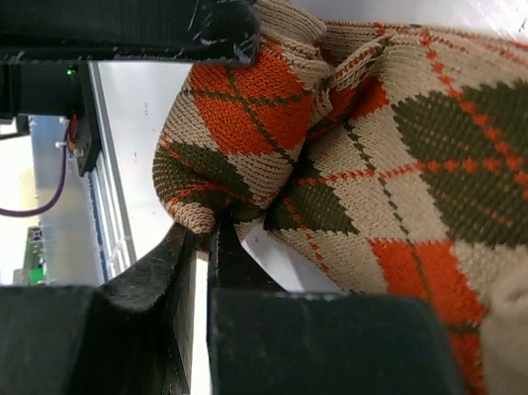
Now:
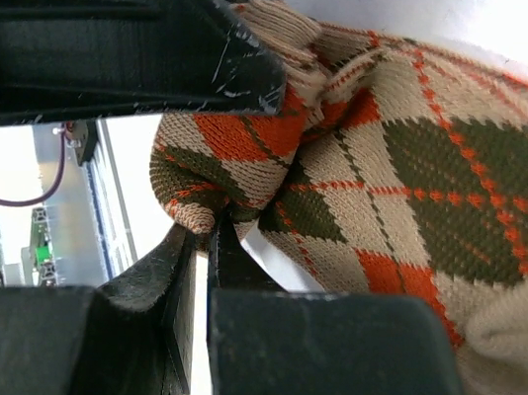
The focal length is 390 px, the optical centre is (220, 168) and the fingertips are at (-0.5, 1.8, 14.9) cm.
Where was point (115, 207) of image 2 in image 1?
[115, 216]
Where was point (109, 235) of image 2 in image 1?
[108, 245]
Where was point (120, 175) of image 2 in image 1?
[122, 181]
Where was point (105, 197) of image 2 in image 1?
[105, 206]
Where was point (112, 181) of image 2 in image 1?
[113, 189]
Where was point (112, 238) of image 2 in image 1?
[111, 248]
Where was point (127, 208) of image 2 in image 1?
[128, 215]
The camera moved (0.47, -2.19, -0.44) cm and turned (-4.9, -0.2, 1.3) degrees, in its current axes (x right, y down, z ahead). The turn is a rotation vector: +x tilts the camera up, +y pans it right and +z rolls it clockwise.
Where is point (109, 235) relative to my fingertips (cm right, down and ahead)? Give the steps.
Same point in image 1: (108, 245)
Lens distortion: small
With the camera's turn undone = (108, 245) rotated by (4.9, 0.2, -1.3) degrees = (112, 213)
Parallax in y = 213 - 235 = -22 px
Pixels from centre = 213 - 168 = 45 px
Depth = (focal length * move down - pixels from centre * move ahead) / parallax = (390 * (-2.19) - 45 * (-0.44)) / (-22) = (-854.1 - (-19.8)) / (-22) = -834.3 / (-22) = 37.9 cm
Right of the camera = (x - centre x) * depth / focal length = (109 - 220) * 37.9 / 390 = -10.8 cm
Down from the camera = (y - centre y) * depth / focal length = (235 - 168) * 37.9 / 390 = 6.5 cm
Offset = (right, down, depth) - fingertips = (-10.8, 6.5, 37.9) - (-0.5, 1.8, 14.9) = (-10.3, 4.7, 23.0) cm
Between the fingers? no
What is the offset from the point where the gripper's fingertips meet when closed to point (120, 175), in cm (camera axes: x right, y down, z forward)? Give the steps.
Same point in image 1: (122, 181)
Lens distortion: small
With the camera's turn undone = (122, 181) rotated by (4.9, 0.2, -1.3) degrees = (123, 150)
Parallax in y = 150 - 175 = -25 px
Pixels from centre = 150 - 168 = -18 px
Depth = (focal length * move down - pixels from centre * move ahead) / parallax = (390 * (-2.19) - (-18) * (-0.44)) / (-25) = (-854.1 - 7.92) / (-25) = -862.02 / (-25) = 34.5 cm
Right of the camera = (x - centre x) * depth / focal length = (120 - 220) * 34.5 / 390 = -8.8 cm
Down from the camera = (y - centre y) * depth / focal length = (175 - 168) * 34.5 / 390 = 0.6 cm
Offset = (right, down, depth) - fingertips = (-8.8, 0.6, 34.5) - (-0.5, 1.8, 14.9) = (-8.3, -1.2, 19.6) cm
Between the fingers? no
